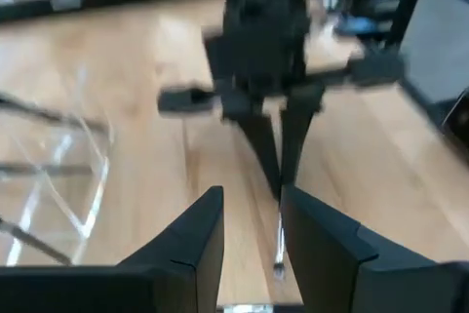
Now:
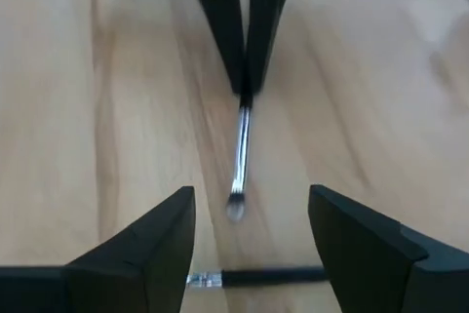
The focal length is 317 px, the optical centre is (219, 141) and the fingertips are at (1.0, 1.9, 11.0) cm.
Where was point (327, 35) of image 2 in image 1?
[336, 159]
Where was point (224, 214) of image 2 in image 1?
[272, 275]
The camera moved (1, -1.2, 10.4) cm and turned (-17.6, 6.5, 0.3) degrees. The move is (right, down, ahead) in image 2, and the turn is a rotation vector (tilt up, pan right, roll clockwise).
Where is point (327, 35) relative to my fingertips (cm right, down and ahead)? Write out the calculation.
Match in image 1: (336, 159)
Lens distortion: small
With the camera's turn undone = (336, 159) rotated by (17.6, -6.5, -0.3) degrees = (299, 60)
Shift in x = 299 - 327 = -28 px
Pixels from centre = 299 - 219 = 80 px
Depth = (focal length × move right - pixels from centre × move ahead) / shift = (317 × 1 - 80 × 10.4) / (-28) = (317 - 832) / (-28) = -515 / (-28) = 18.4 cm
Right of the camera = (x - centre x) × depth / focal length = (327 - 219) × 18.4 / 317 = 6.3 cm
Down from the camera = (y - centre y) × depth / focal length = (35 - 141) × 18.4 / 317 = -6.2 cm
From the fingertips = (right, down, depth) - fingertips = (6.3, -6.2, 18.4) - (1.0, 1.9, 11.0) = (5.3, -8.1, 7.4) cm
Would closing now pinch that exact spot? no
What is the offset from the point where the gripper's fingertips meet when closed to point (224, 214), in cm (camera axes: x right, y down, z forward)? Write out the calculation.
Match in image 1: (272, 275)
Lens distortion: small
With the camera's turn undone = (272, 275) rotated by (17.6, -6.5, -0.3) degrees = (233, 169)
Shift in y = 169 - 214 = -45 px
Pixels from centre = 169 - 141 = 28 px
Depth = (focal length × move down - pixels from centre × move ahead) / shift = (317 × (-1.2) - 28 × 10.4) / (-45) = (-380.4 - 291.2) / (-45) = -671.6 / (-45) = 14.9 cm
Right of the camera = (x - centre x) × depth / focal length = (224 - 219) × 14.9 / 317 = 0.2 cm
Down from the camera = (y - centre y) × depth / focal length = (214 - 141) × 14.9 / 317 = 3.4 cm
From the fingertips = (right, down, depth) - fingertips = (0.2, 3.4, 14.9) - (1.0, 1.9, 11.0) = (-0.8, 1.5, 3.9) cm
Would closing now pinch that exact spot? no
